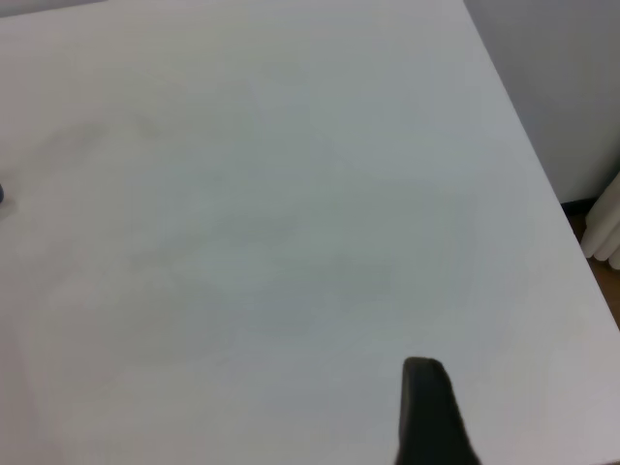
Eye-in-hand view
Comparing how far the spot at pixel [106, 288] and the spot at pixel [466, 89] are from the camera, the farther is the spot at pixel [466, 89].
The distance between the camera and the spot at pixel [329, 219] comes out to 55 centimeters.
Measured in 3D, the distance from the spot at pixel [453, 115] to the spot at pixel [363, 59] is 12 centimeters.
